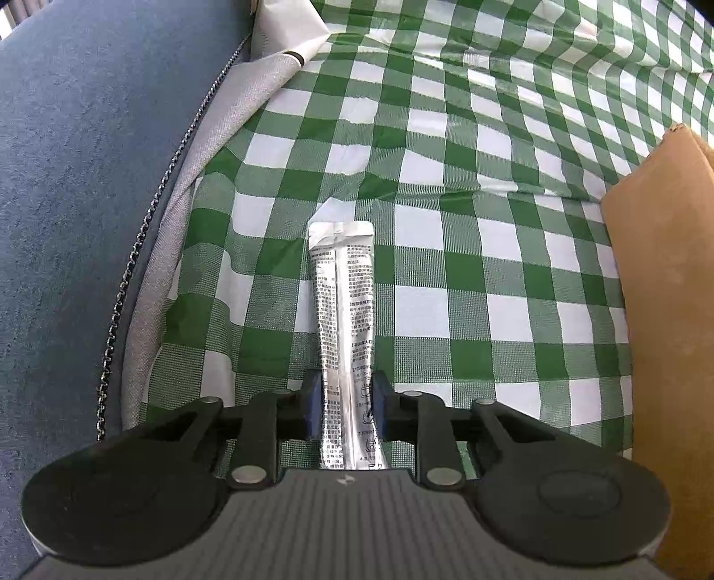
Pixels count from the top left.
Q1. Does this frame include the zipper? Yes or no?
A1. yes

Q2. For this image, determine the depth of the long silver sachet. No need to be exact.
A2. Depth: 17 cm.

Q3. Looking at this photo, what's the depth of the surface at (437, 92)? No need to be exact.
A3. Around 27 cm.

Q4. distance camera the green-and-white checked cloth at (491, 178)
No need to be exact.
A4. Approximately 24 cm.

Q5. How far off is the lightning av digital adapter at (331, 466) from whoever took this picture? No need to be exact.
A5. I don't see any lightning av digital adapter in this image.

